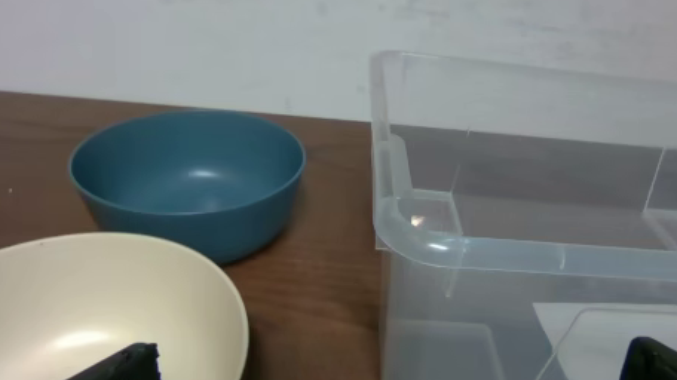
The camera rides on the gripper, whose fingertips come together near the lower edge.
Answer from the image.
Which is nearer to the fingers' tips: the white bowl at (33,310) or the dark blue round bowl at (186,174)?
The closer one is the white bowl.
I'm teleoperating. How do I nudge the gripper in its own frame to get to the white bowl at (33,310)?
In the tool frame, the offset from the fingertips to the white bowl at (33,310) is 19.6 cm left, 10.5 cm down and 14.2 cm forward.
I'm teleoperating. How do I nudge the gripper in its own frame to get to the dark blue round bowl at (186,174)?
You'd move 17.5 cm left, 10.1 cm down and 32.5 cm forward.
